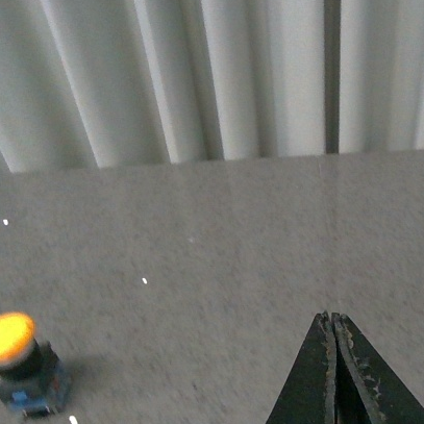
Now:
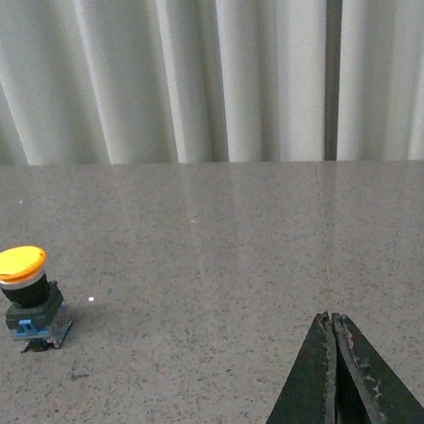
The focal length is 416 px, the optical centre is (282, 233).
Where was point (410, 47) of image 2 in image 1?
[418, 28]
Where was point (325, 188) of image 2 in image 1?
[329, 190]
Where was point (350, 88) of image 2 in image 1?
[352, 76]
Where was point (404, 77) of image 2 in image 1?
[411, 61]
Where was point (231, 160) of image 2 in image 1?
[227, 158]
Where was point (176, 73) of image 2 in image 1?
[161, 68]
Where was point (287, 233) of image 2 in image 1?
[292, 253]
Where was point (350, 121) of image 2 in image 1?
[353, 111]
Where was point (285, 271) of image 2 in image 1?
[294, 302]
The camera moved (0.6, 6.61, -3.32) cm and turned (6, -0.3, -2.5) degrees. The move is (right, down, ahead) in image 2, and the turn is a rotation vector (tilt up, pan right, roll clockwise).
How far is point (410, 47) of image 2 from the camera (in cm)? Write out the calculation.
Match in image 1: (418, 28)
Lens distortion: small
Corrected for the turn = (418, 28) rotated by (-6, 0.3, 2.5) degrees = (422, 85)
Disparity in y = 85 - 47 = 38 px
Pixels from centre = 85 - 233 = -148 px
Depth = (focal length · move down - pixels from centre · move ahead) / disparity = (416 · 6.61 - (-148) · (-3.32)) / 38 = (2749.76 - 491.36) / 38 = 2258.4 / 38 = 59.4 cm
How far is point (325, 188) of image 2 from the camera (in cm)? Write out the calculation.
Match in image 1: (329, 190)
Lens distortion: small
Corrected for the turn = (329, 190) rotated by (-6, 0.3, 2.5) degrees = (332, 236)
Disparity in y = 236 - 188 = 48 px
Pixels from centre = 236 - 233 = 3 px
Depth = (focal length · move down - pixels from centre · move ahead) / disparity = (416 · 6.61 - 3 · (-3.32)) / 48 = (2749.76 - (-9.96)) / 48 = 2759.72 / 48 = 57.5 cm
